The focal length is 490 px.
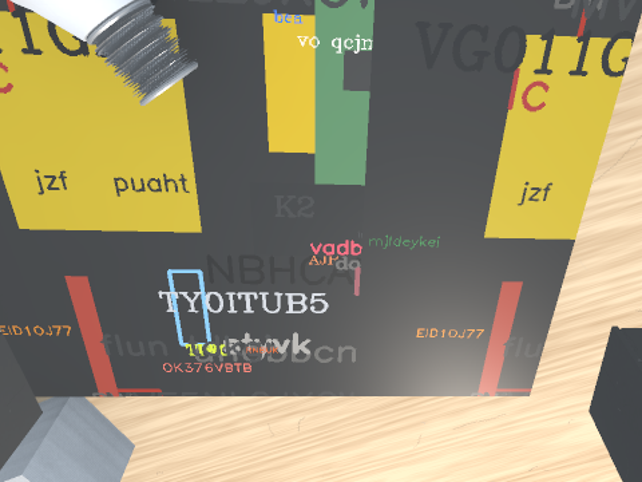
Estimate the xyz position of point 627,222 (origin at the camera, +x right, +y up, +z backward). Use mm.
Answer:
(89, 5, -135)

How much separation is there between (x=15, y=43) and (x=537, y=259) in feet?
0.429

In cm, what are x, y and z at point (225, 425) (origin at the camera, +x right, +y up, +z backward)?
(-3.4, -6.5, -17.8)

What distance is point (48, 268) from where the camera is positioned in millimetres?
133

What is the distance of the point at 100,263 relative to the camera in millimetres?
132

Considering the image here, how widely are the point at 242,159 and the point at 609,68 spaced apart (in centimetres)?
8.5

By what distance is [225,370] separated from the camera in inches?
5.87

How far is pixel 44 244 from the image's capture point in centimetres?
12.9

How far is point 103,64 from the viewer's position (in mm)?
108

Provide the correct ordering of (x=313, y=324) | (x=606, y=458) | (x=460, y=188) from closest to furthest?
(x=460, y=188) < (x=313, y=324) < (x=606, y=458)

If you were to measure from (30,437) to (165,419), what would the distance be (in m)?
0.039

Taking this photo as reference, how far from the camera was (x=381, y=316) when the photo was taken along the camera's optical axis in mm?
138

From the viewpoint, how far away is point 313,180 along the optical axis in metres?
0.119

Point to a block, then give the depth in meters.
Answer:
(68, 446), 0.159 meters

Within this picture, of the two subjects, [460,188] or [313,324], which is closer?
[460,188]

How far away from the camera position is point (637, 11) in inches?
3.86

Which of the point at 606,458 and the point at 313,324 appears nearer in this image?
the point at 313,324

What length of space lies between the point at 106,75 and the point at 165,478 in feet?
0.498
